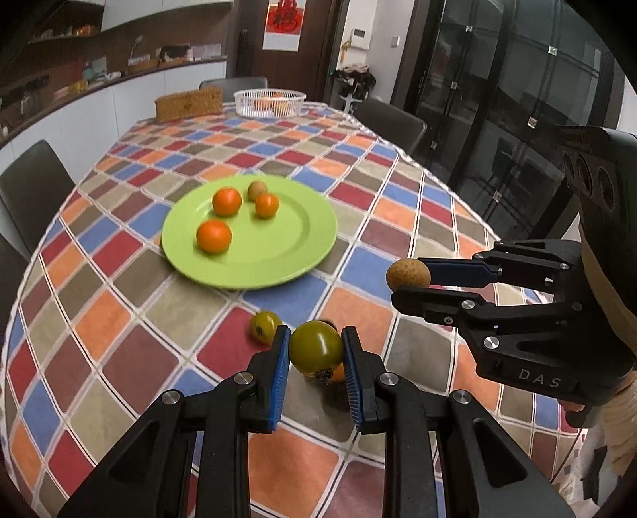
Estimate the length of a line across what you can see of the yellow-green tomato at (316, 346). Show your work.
True size ≈ 2.7 cm
Edge pixels: (311, 375), (321, 321)
Size in the image = √((321 − 311)² + (375 − 321)²) = 55 px
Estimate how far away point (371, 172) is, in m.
0.481
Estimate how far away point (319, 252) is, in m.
0.267
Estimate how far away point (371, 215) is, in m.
0.366
